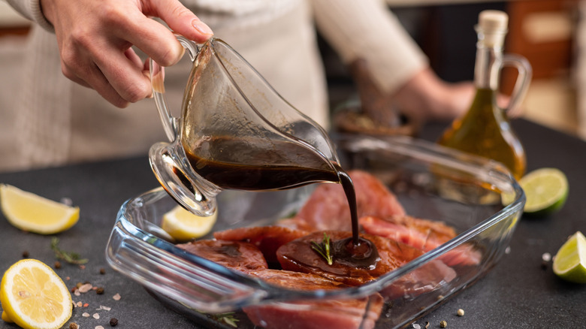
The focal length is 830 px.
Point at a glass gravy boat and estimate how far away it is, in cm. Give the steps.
Location: (234, 133)
Edge pixels: (154, 97), (337, 178)
Apparent size = sqrt((337 - 154)^2 + (178 - 97)^2) = 200 px
Real size: about 17.9 cm
Distance = focal length * real size / apparent size = 830 * 17.9 / 200 = 74.3 cm
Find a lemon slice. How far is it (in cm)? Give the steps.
Location: (187, 224)
Edge pixels: (162, 223), (212, 224)
Apparent size = sqrt((212 - 162)^2 + (224 - 223)^2) = 50 px
Real size: about 5.0 cm
Distance = focal length * real size / apparent size = 830 * 5.0 / 50 = 83.0 cm
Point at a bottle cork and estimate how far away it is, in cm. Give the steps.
Location: (493, 27)
Edge pixels: (492, 10), (493, 46)
Apparent size = sqrt((493 - 492)^2 + (46 - 10)^2) = 36 px
Real size: about 3.9 cm
Distance = focal length * real size / apparent size = 830 * 3.9 / 36 = 89.9 cm
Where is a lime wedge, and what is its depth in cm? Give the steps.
Location: (544, 191)
Edge pixels: (527, 213), (559, 170)
Apparent size = sqrt((559 - 527)^2 + (213 - 170)^2) = 54 px
Real size: about 6.1 cm
Distance = focal length * real size / apparent size = 830 * 6.1 / 54 = 93.8 cm
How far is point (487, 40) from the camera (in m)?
0.911
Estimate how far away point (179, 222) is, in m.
0.825
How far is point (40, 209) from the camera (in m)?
0.893
